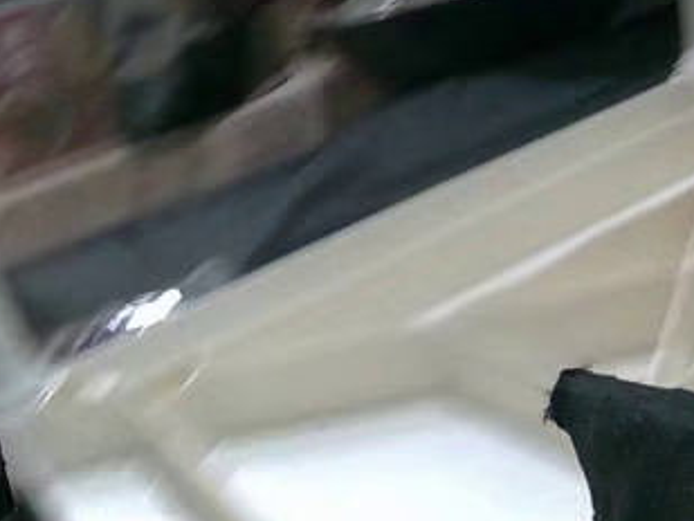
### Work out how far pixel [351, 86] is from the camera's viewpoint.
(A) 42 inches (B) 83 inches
A

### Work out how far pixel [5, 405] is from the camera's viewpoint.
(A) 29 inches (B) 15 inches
B

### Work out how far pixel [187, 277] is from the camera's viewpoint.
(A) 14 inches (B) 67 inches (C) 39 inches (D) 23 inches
D

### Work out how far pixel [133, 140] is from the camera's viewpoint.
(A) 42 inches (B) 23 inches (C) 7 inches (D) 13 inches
A

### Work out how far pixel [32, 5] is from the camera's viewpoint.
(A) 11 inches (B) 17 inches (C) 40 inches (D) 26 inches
C

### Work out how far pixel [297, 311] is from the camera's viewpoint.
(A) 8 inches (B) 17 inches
B

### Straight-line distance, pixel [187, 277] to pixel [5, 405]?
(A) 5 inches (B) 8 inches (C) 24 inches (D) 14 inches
B

